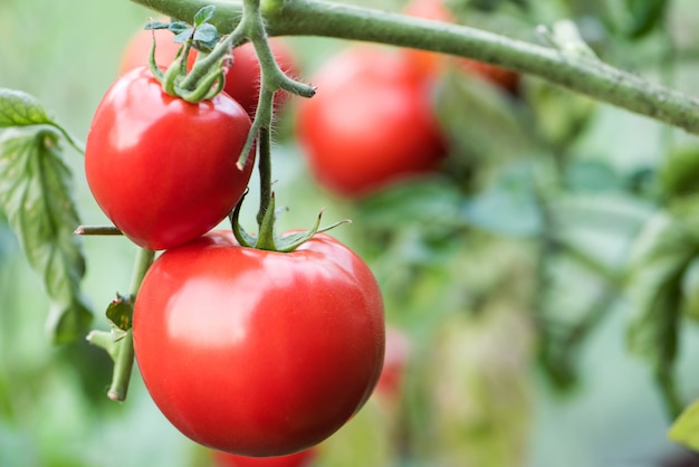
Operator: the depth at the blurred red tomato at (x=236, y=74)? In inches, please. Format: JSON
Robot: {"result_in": 19.0}
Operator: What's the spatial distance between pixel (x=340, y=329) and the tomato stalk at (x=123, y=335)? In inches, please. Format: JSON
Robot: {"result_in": 2.7}
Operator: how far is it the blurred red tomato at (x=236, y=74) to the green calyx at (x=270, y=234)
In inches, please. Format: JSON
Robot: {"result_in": 2.5}
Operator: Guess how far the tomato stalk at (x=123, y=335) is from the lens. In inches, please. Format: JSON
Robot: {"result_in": 17.8}
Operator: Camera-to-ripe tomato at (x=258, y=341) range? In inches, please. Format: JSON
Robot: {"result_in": 16.8}
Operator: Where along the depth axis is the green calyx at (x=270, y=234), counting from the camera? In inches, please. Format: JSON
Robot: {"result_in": 17.7}
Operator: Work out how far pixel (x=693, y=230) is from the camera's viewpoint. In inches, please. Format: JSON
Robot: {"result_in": 25.8}
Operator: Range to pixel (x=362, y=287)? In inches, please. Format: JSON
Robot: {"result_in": 17.5}
